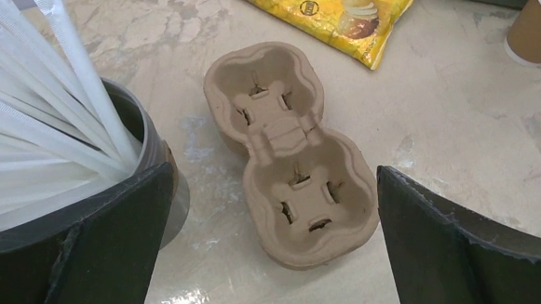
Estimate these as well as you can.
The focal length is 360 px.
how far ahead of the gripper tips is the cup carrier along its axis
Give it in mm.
108mm
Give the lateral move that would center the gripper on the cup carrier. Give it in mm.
right by 4mm
